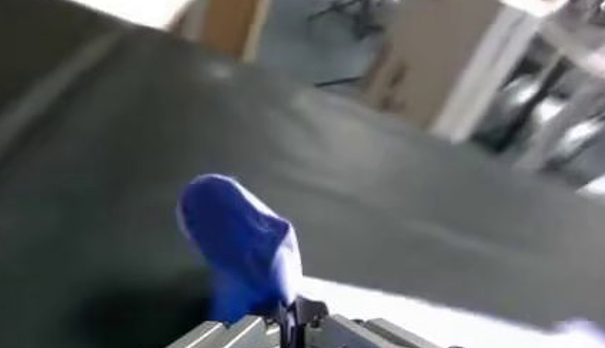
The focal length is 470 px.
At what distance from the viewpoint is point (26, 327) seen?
24.6 cm

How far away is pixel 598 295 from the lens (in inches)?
18.83

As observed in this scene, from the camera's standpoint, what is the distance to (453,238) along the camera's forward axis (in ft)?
1.52

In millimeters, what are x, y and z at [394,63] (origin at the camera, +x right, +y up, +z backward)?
(319, 386, -1691)

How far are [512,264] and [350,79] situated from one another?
2.39 meters

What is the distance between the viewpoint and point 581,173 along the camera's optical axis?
113.69 inches

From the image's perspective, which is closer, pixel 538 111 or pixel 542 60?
pixel 538 111

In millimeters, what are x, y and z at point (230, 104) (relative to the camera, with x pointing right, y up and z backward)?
(-78, 74, -505)

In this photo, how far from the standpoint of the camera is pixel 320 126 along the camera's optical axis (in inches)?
21.19

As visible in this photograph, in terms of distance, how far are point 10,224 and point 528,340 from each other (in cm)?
39.7

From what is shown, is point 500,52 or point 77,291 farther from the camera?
point 500,52

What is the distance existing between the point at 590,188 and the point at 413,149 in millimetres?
1998

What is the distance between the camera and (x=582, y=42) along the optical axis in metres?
1.48

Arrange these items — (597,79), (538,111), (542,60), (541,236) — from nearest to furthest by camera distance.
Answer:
(541,236) → (597,79) → (538,111) → (542,60)

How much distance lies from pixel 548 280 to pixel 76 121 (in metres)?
0.47

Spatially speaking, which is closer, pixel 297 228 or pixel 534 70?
pixel 297 228

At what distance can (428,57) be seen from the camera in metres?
1.44

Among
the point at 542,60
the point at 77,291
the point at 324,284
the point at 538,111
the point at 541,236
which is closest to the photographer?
the point at 77,291

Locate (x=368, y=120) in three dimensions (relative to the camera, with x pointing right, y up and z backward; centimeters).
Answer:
(8.1, 6.5, -59.0)

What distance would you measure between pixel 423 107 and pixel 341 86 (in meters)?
1.33

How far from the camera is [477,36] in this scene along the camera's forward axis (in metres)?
1.20

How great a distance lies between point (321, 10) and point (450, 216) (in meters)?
3.26

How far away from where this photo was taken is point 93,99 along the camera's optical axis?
427mm
